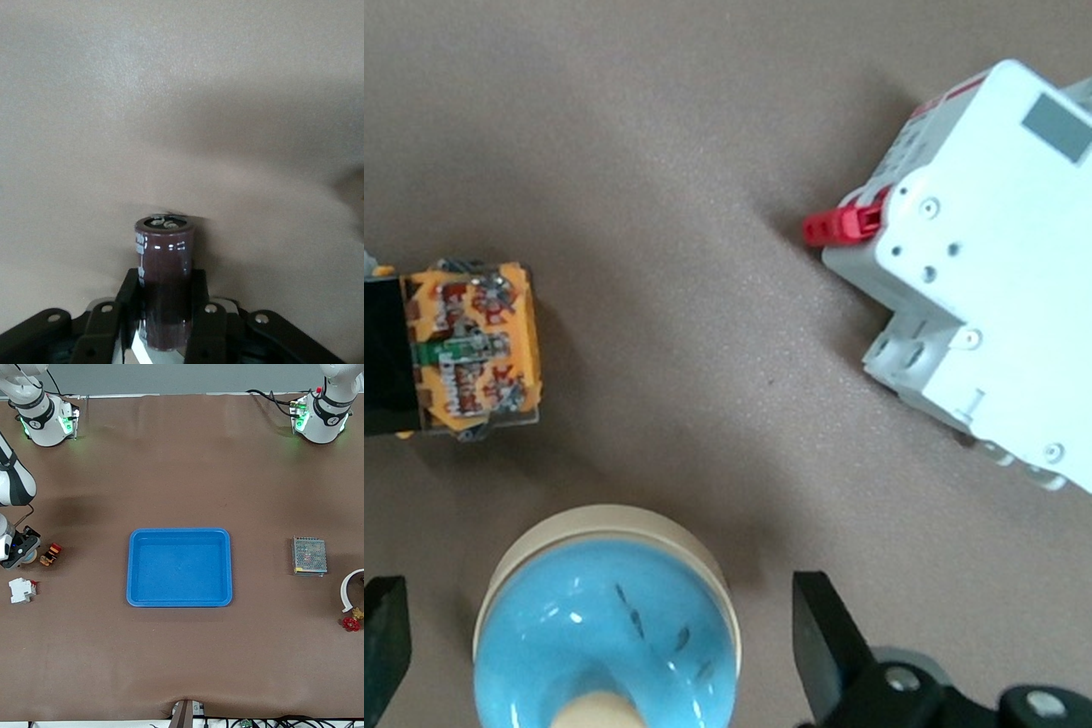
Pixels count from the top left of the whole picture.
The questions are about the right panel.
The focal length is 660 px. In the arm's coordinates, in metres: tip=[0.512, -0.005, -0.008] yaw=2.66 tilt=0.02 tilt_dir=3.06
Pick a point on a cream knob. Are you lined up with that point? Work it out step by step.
Cream knob: at (601, 726)
Spot straight below the gripper: (599, 586)
Offset right in the picture ≈ 0.001 m
Offset up in the picture ≈ -0.010 m
Picture right, in the arm's axes = (cos(yaw), sin(yaw)) = (cos(2.66), sin(2.66)) = (-0.886, 0.463)
Picture up, in the arm's axes = (-sin(yaw), cos(yaw)) = (-0.463, -0.886)
Move = offset right × picture right + offset up × picture up = 0.001 × (-0.886, 0.463) + (-0.010) × (-0.463, -0.886) = (0.004, 0.009) m
Target = tip + move = (0.512, -0.005) + (0.004, 0.009) = (0.516, 0.004) m
Length of the move = √(0.004² + 0.009²) = 0.010 m
Lined up (within 0.02 m)? 0.010 < 0.02, so yes
